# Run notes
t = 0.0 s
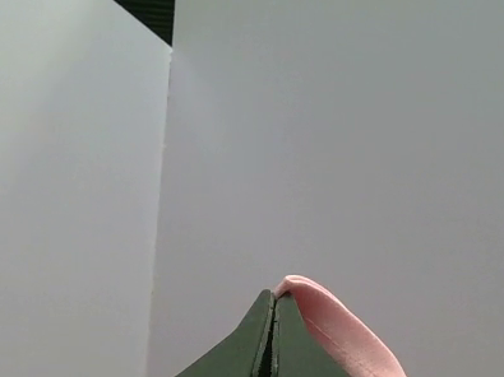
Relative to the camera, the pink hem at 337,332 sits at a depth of 6.1 in.
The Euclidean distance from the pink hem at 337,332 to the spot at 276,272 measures 21.4 in.
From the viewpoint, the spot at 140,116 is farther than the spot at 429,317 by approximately 4.6 in.
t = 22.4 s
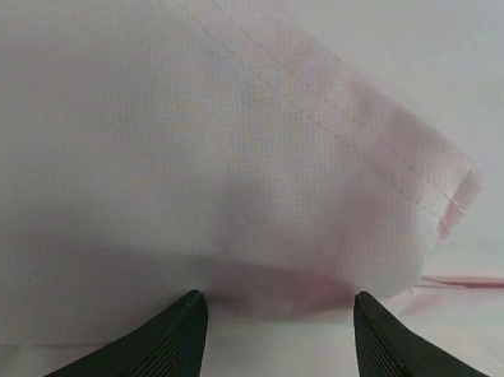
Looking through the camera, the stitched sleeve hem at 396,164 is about 6.9 in away.
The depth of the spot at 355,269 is 6.9 in.
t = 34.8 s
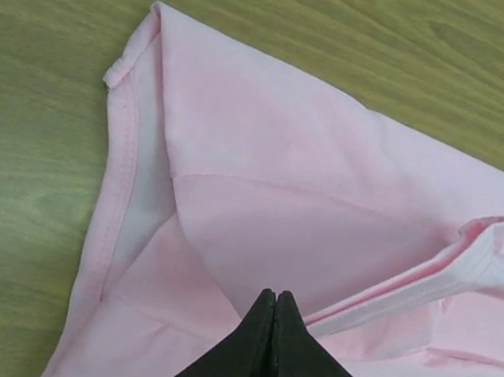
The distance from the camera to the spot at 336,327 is 10.6 in.
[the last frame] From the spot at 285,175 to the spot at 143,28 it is 4.0 in.
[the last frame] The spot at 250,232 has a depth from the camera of 10.5 in.
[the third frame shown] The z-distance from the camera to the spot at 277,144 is 10.7 in.
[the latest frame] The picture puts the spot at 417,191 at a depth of 11.8 in.
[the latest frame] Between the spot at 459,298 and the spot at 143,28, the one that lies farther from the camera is the spot at 459,298.
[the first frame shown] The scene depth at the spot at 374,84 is 25.4 in.
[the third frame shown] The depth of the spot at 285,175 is 10.8 in.
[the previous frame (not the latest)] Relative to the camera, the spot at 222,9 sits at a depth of 5.9 in.
